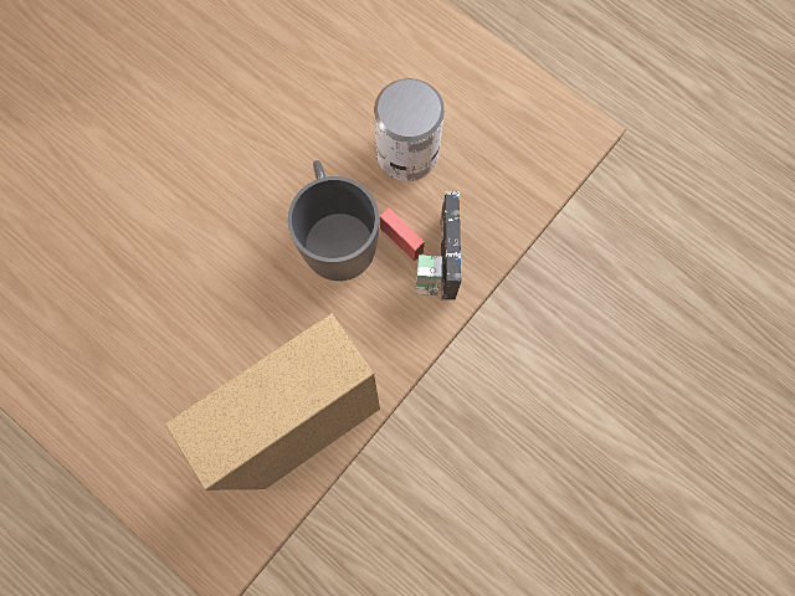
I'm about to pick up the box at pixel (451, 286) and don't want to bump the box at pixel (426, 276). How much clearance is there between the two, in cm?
0.4 centimeters
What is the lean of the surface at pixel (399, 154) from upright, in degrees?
0 degrees
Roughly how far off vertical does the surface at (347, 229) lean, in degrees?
90 degrees
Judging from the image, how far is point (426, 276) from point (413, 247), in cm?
5.6 centimeters
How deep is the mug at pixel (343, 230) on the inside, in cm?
8.6 centimeters
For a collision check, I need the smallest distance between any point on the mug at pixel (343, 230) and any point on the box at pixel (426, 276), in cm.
4.8 centimeters
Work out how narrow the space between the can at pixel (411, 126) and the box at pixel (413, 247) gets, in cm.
4.9 centimeters
